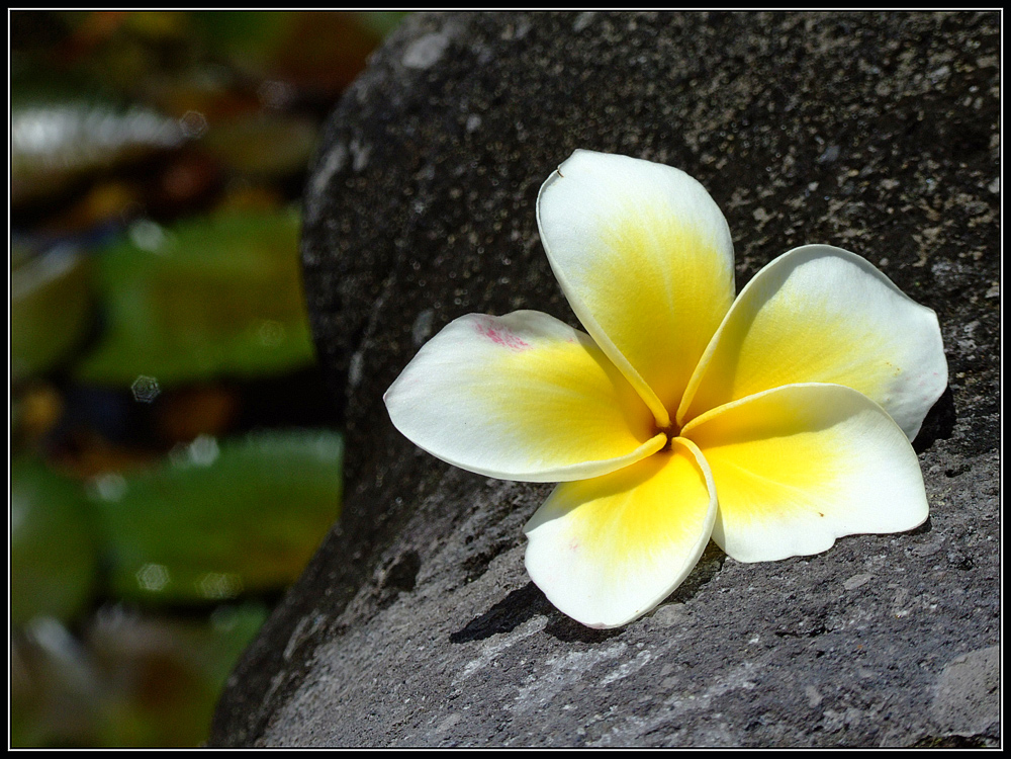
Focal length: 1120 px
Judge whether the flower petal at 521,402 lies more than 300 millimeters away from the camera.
No.
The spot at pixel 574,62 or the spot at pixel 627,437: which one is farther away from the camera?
The spot at pixel 574,62.
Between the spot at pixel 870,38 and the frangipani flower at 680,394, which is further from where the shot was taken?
The spot at pixel 870,38.
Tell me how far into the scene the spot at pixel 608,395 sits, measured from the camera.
171 millimeters.
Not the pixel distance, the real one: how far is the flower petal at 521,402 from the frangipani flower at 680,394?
26 millimeters.
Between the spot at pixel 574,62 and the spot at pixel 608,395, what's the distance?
85 millimeters.
